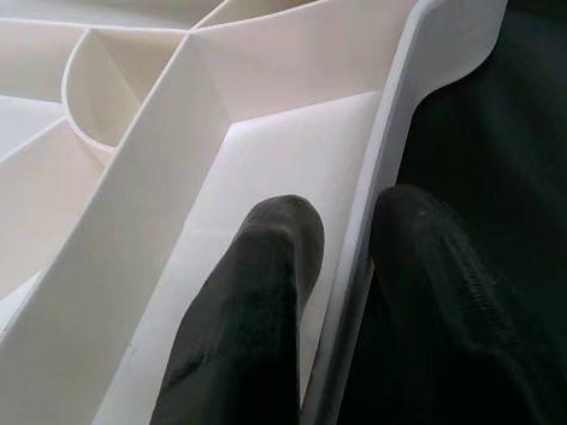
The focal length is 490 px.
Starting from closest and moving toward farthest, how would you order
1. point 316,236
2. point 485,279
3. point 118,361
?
point 485,279 < point 316,236 < point 118,361

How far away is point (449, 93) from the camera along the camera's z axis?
0.15m

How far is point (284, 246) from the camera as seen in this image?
0.244 feet

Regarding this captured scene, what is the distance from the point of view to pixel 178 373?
2.46 inches

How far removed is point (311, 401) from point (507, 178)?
0.08 meters

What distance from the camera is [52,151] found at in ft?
0.47

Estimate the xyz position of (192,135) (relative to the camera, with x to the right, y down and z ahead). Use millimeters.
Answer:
(-28, -23, 148)

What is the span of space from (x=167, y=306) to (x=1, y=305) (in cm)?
5.5

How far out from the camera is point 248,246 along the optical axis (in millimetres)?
74

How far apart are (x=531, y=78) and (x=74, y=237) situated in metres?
0.13

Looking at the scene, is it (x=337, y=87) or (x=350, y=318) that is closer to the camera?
(x=350, y=318)

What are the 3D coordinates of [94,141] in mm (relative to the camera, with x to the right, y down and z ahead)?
(-54, -21, 141)

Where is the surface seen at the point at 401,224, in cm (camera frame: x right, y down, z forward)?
(2.0, 0.2, 8.1)

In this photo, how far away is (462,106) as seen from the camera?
145 mm

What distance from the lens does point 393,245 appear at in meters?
0.08

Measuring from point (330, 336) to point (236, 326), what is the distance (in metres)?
0.02

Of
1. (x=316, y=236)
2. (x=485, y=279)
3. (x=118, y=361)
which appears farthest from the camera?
(x=118, y=361)

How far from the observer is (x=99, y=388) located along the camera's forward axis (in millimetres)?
119

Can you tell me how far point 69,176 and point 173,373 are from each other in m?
0.11

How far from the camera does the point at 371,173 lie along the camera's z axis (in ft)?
0.30

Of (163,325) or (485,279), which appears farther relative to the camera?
(163,325)

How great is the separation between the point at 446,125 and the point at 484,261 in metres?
0.09
